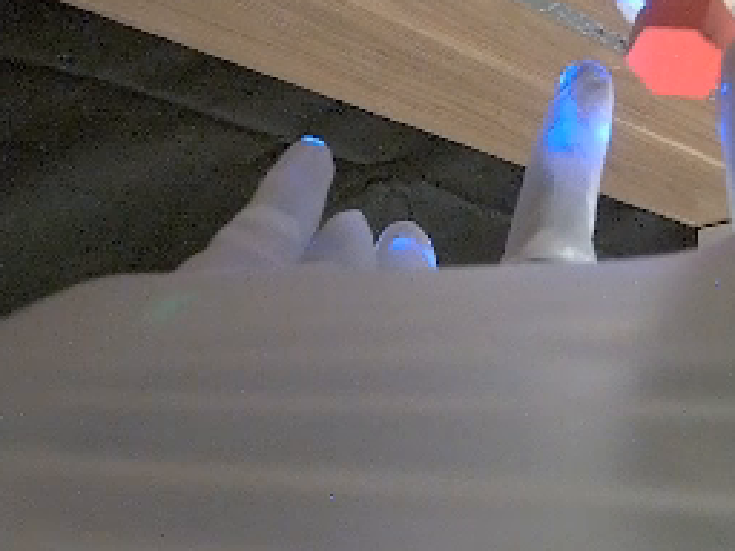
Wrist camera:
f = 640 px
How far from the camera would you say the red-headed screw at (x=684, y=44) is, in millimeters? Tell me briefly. The red-headed screw at (x=684, y=44) lies at roughly 151 mm from the camera.
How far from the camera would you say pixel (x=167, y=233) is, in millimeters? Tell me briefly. Pixel (x=167, y=233) lies at roughly 593 mm from the camera.
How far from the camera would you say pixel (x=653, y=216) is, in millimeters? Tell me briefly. Pixel (x=653, y=216) lies at roughly 850 mm from the camera.
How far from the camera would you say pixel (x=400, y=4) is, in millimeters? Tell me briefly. Pixel (x=400, y=4) lies at roughly 482 mm from the camera.
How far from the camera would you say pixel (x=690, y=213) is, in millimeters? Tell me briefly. Pixel (x=690, y=213) lies at roughly 832 mm from the camera.
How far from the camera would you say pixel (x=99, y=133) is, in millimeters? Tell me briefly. Pixel (x=99, y=133) lies at roughly 581 mm from the camera.
